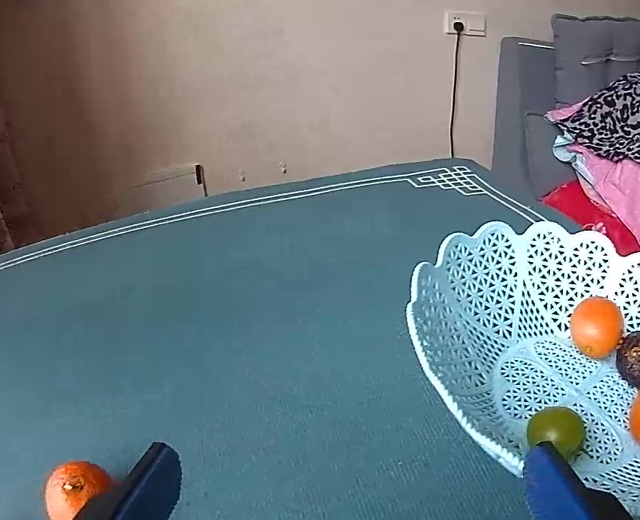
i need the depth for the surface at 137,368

I'd estimate 0.261 metres.

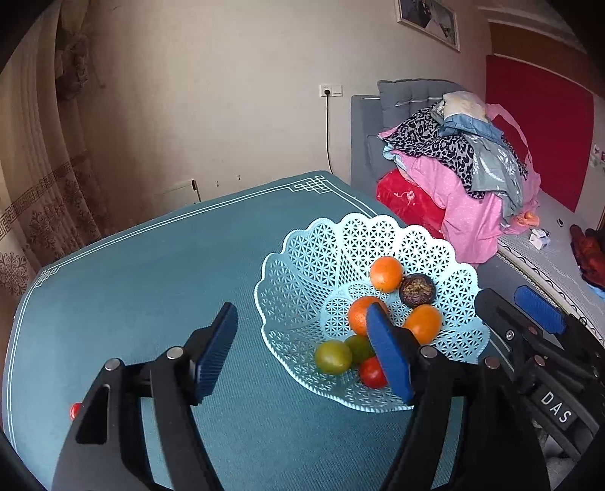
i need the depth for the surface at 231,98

I'd estimate 1.081 metres.

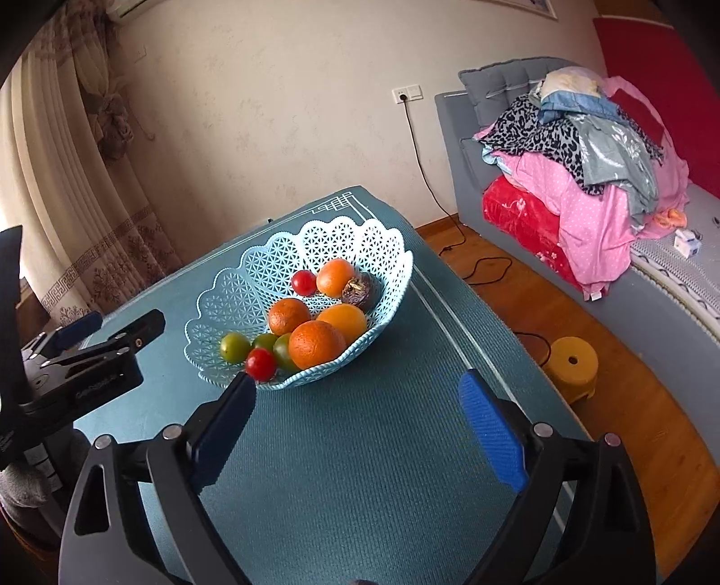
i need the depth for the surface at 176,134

I'd estimate 1.029 metres.

